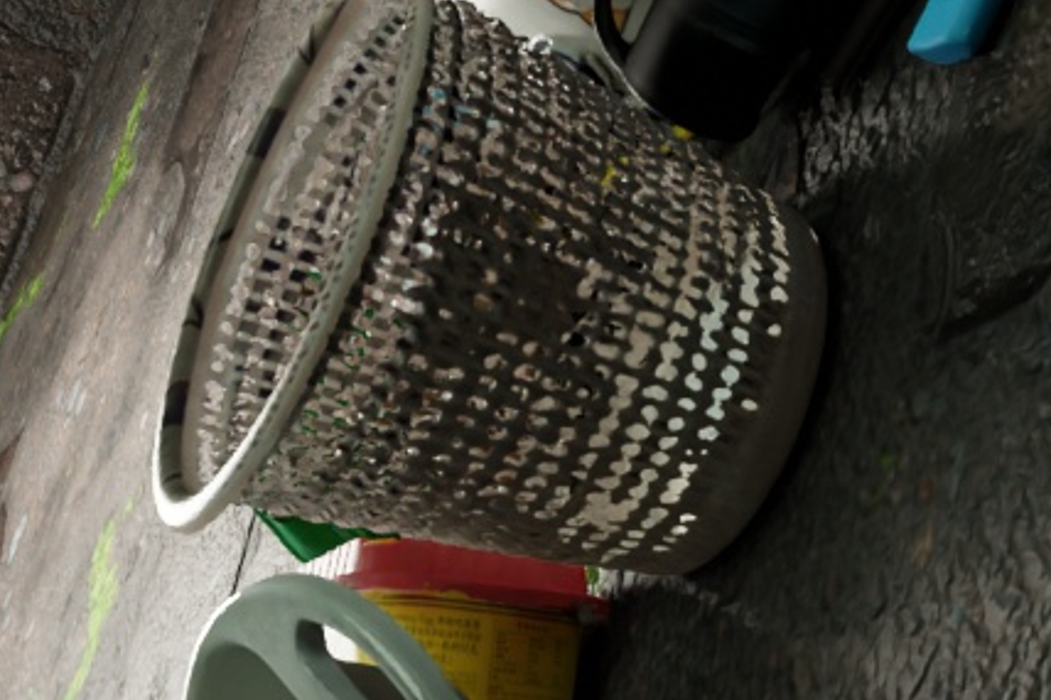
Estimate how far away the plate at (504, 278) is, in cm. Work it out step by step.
Edges: (350, 308), (701, 308)
Actual span across the line of sight ≈ 15.8 cm
Span in pixels = 701 − 350 = 351 px
Focal length ≈ 2250 px
Distance = focal length × actual span / span in pixels = 2250 × 15.8 / 351 = 101.3 cm
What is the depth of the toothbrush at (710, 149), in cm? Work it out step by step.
Edges: (529, 39), (800, 184)
Actual span across the line of sight ≈ 13.4 cm
Span in pixels = √((800 − 529)² + (184 − 39)²) = 307 px
Distance = focal length × actual span / span in pixels = 2250 × 13.4 / 307 = 98.2 cm
